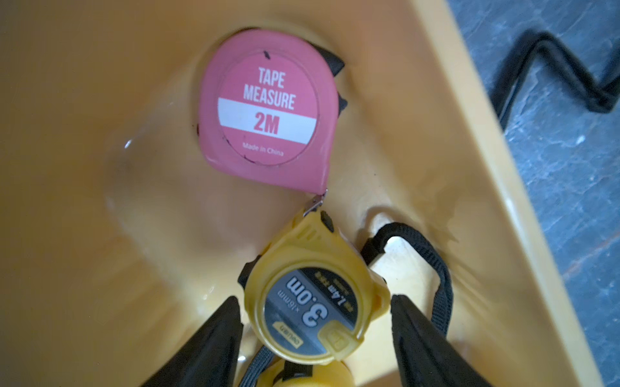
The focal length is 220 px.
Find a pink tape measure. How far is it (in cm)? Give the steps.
Location: (272, 104)
Edge pixels: (201, 91), (336, 122)
Size in pixels = √((336 − 201)² + (122 − 91)²) = 139 px
Actual size ≈ 5.6 cm
Distance = focal length × actual size / size in pixels = 220 × 5.6 / 139 = 8.9 cm
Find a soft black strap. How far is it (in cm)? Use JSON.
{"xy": [401, 230], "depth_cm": 11.5}
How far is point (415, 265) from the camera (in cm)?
12.2
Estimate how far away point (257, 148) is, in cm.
8.9
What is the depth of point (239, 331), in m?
0.097
